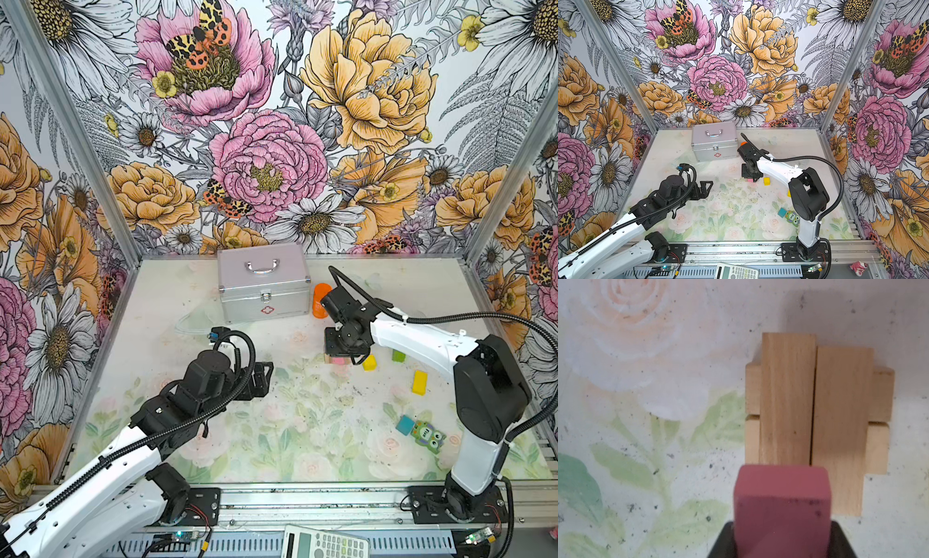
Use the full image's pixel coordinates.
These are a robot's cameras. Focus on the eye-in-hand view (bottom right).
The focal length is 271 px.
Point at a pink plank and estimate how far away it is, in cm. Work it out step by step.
Pixel: (781, 499)
Edges: (734, 537), (829, 537)
Size in the image = 829 − 734 = 95 px
True size ≈ 2.8 cm
Depth = focal length × true size / size in the image = 271 × 2.8 / 95 = 8.0 cm
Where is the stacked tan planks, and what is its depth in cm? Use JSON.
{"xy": [816, 410], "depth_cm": 12.5}
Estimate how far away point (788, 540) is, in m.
0.079
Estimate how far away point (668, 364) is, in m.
0.160
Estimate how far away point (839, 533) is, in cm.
8.4
